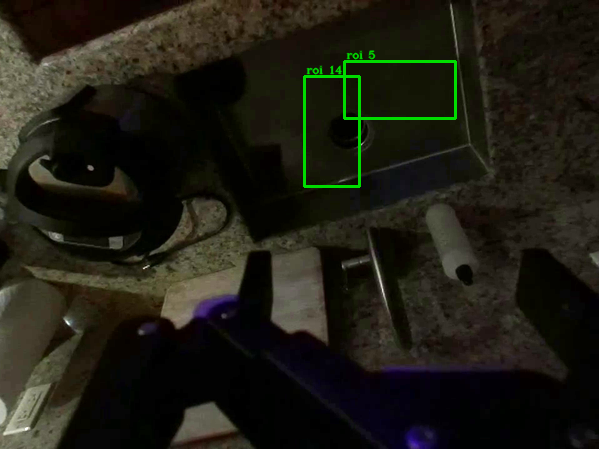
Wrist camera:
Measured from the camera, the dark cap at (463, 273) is thirty-three inches away.
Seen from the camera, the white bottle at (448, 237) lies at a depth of thirty-five inches.
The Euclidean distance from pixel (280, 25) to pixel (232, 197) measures fourteen inches.
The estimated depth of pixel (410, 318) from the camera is thirty-five inches.
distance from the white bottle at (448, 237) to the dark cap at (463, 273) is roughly four inches
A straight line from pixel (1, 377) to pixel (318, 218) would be twenty-eight inches long.
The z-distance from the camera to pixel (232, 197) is thirty-eight inches.
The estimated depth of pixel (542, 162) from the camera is thirty-six inches.
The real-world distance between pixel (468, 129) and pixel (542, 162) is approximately seven inches.
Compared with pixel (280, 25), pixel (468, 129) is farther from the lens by ten inches.
